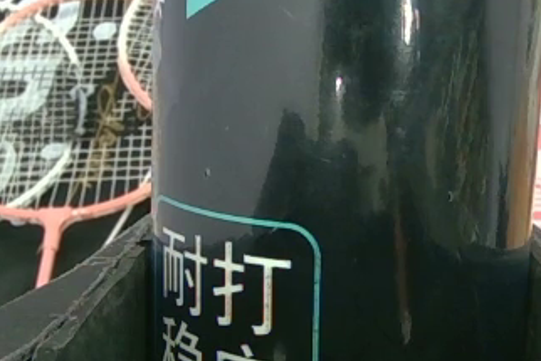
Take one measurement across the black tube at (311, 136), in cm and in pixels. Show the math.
True span ≈ 5.3 cm
Edge pixels: (158, 135), (533, 139)
Span in the image = √((533 - 158)² + (139 - 135)²) = 375 px
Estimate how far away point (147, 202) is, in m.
0.484
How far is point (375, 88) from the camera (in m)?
0.090
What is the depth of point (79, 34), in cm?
60.8
